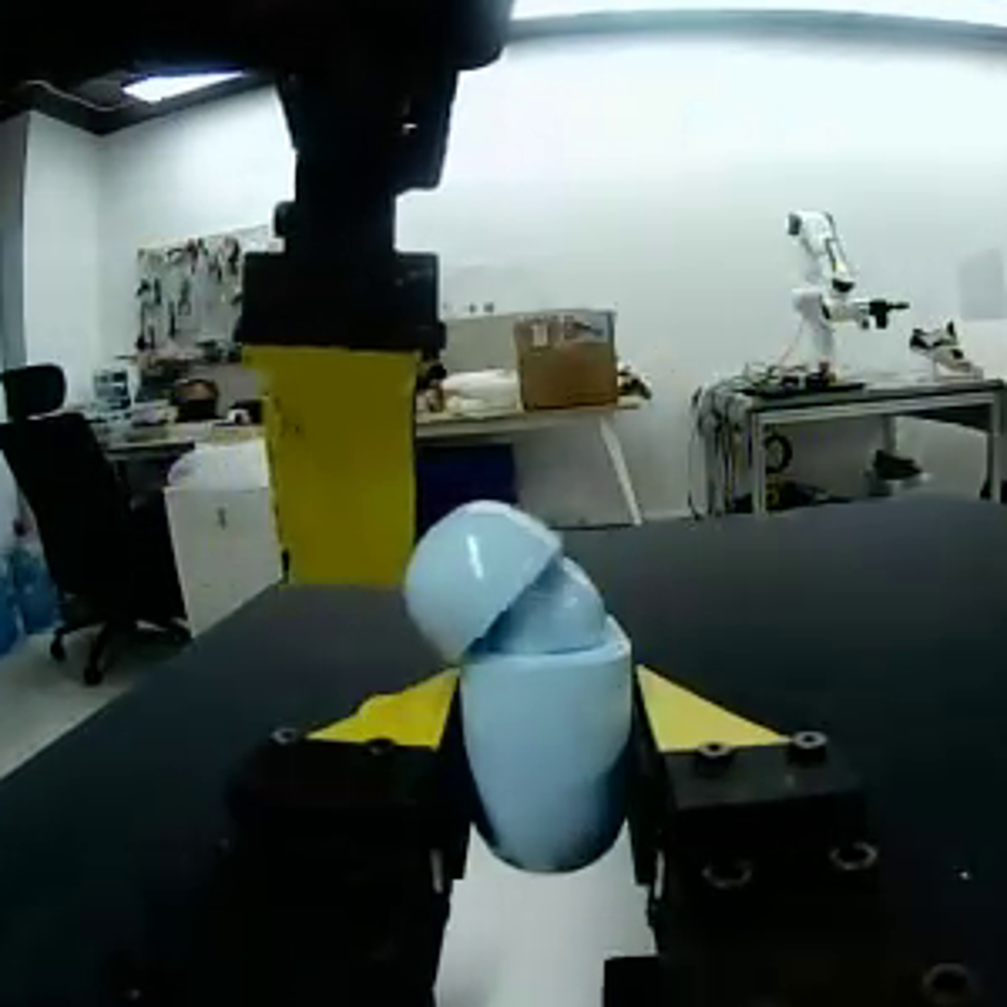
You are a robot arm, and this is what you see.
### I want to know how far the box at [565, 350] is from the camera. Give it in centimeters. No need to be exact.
The camera is 253 centimeters from the box at [565, 350].

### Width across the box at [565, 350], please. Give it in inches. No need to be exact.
About 14 inches.

